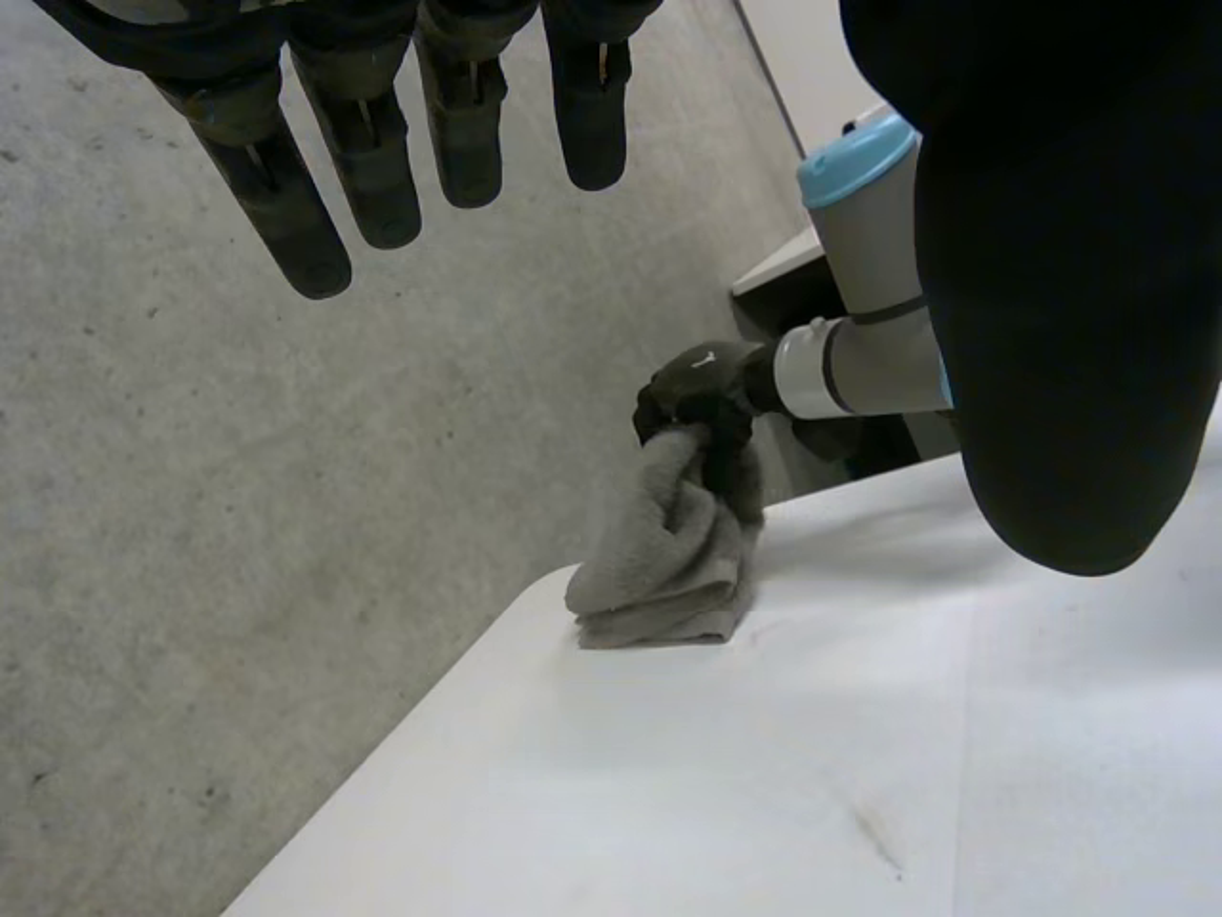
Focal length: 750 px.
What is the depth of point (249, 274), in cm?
75.0
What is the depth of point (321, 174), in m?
0.86
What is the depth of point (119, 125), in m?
0.69
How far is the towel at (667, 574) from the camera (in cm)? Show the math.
Real size ≈ 18.3 cm
Opposite edges: (633, 644), (731, 447)
Size in pixels = sqrt((731 - 633)^2 + (644 - 447)^2) = 220 px
Depth = focal length * real size / size in pixels = 750 * 18.3 / 220 = 62.4 cm
